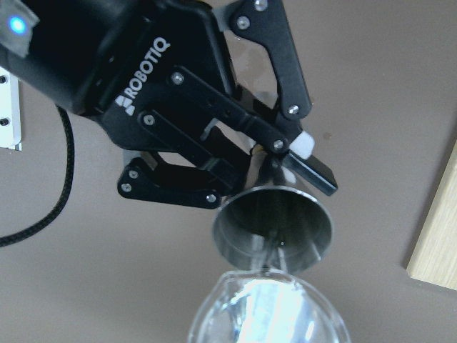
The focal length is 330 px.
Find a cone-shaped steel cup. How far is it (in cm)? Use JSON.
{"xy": [246, 231], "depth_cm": 16.1}
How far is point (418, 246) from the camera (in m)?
0.382
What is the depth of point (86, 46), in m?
0.137
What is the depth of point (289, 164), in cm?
18.0
